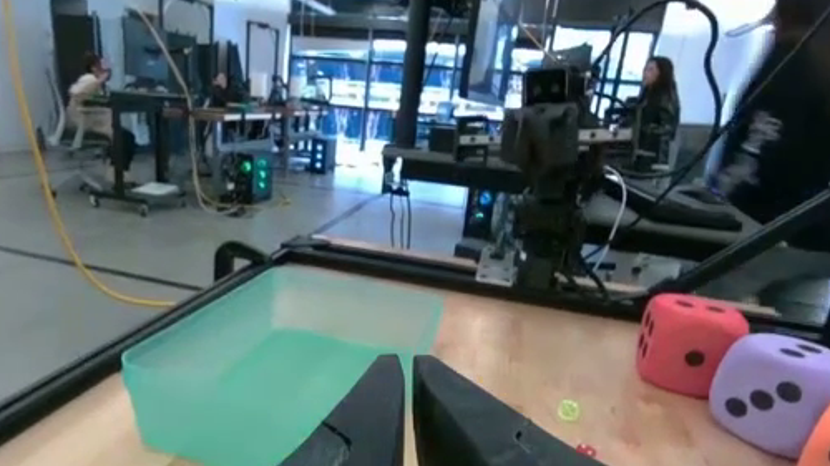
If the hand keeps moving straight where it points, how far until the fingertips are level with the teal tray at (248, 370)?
34.0 cm
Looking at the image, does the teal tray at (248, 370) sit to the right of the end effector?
No
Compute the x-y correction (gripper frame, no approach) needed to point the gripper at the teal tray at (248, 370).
Left 10.9 cm / down 19.2 cm
